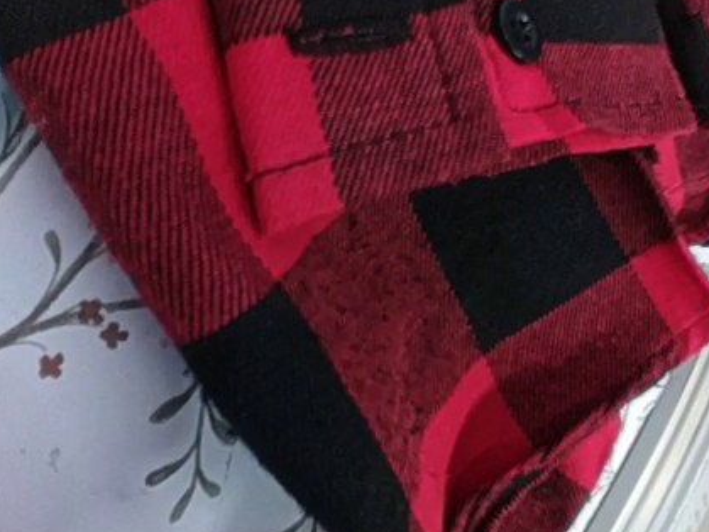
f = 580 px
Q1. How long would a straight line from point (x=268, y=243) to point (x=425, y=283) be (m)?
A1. 0.033 m

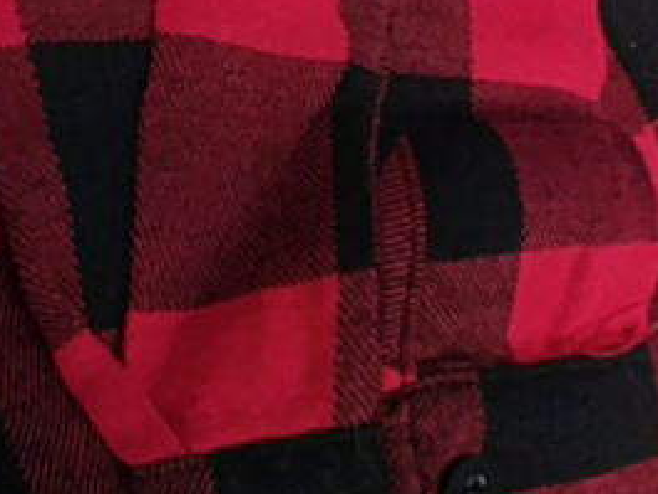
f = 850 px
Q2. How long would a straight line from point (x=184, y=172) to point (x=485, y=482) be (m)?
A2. 0.067 m

